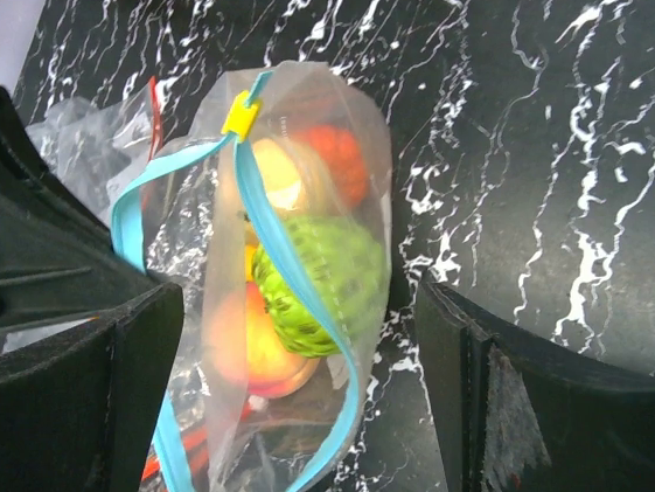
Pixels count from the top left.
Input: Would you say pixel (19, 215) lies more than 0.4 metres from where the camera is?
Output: No.
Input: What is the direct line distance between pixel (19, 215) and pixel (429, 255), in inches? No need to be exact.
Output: 11 inches.
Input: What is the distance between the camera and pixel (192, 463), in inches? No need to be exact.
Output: 9 inches.
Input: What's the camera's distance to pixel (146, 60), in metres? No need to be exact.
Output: 0.52 metres.
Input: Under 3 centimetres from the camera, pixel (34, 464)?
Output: No.
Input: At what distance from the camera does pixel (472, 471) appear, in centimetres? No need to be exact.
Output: 10 centimetres.
